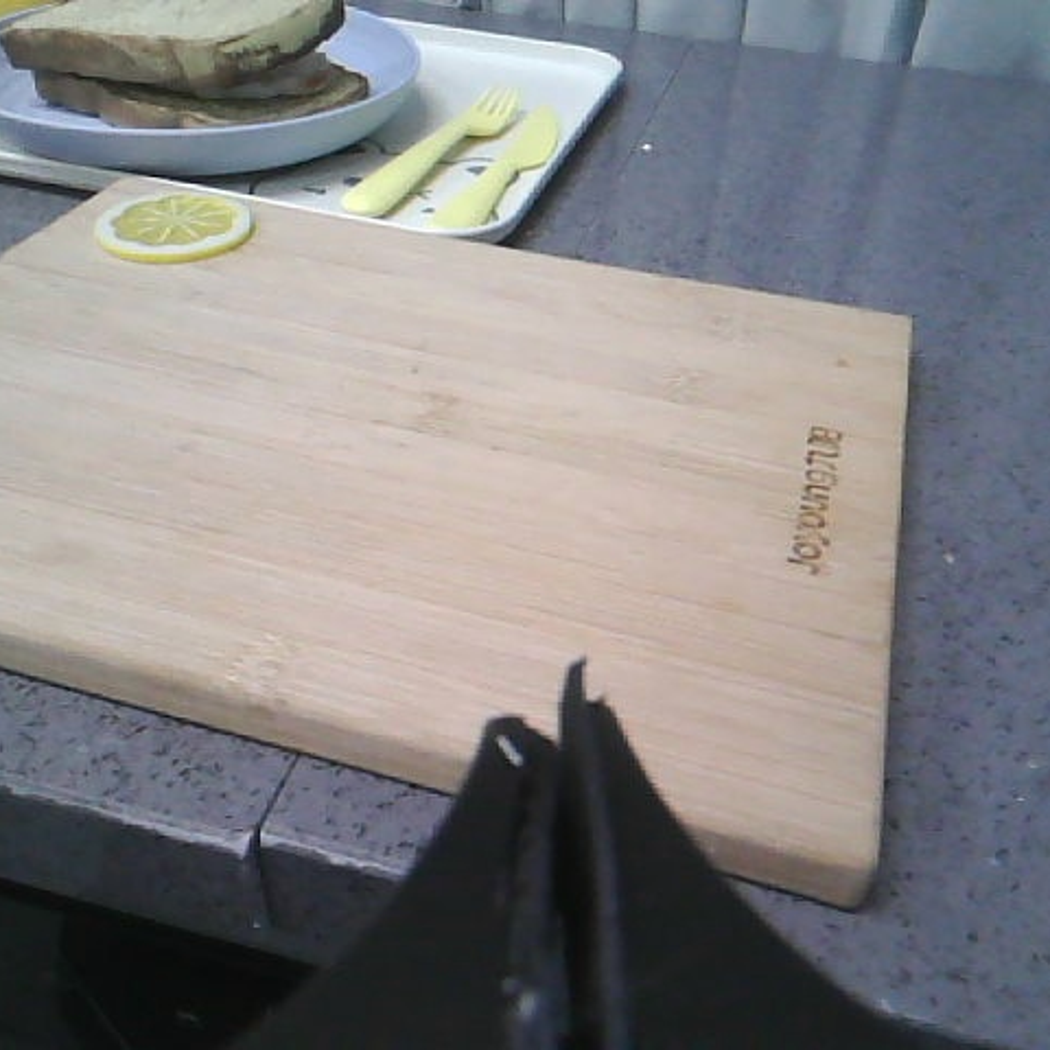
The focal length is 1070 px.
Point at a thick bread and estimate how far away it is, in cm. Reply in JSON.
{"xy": [182, 44], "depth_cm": 46.8}
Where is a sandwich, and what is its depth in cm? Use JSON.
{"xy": [138, 64], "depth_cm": 48.0}
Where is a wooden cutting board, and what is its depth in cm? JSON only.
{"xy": [313, 491], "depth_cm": 30.7}
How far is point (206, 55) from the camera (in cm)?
46.5
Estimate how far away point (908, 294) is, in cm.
45.2
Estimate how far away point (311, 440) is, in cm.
32.5
